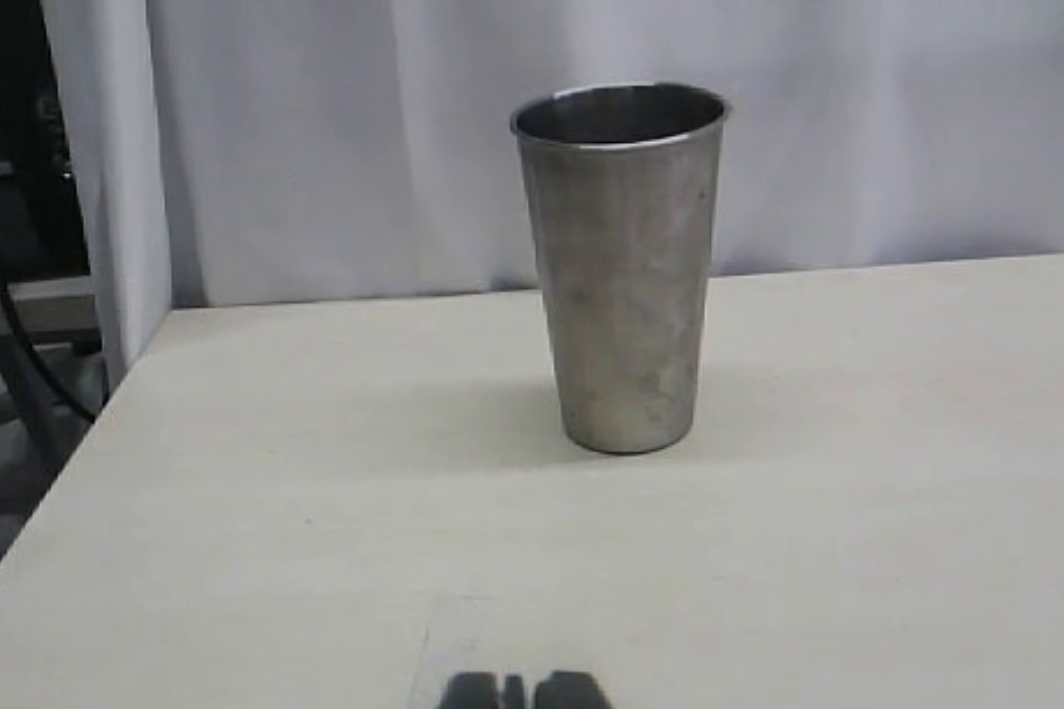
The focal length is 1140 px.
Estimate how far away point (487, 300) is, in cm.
67.2
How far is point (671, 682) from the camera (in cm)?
39.5
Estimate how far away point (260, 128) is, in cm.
62.1
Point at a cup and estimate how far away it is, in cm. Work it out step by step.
Pixel: (617, 260)
Edge pixels: (582, 446), (623, 84)
Apparent span = √((623 − 582)² + (446 − 84)²) = 364 px
Physical span ≈ 15.9 cm
Depth = focal length × physical span / apparent span = 1140 × 15.9 / 364 = 49.8 cm
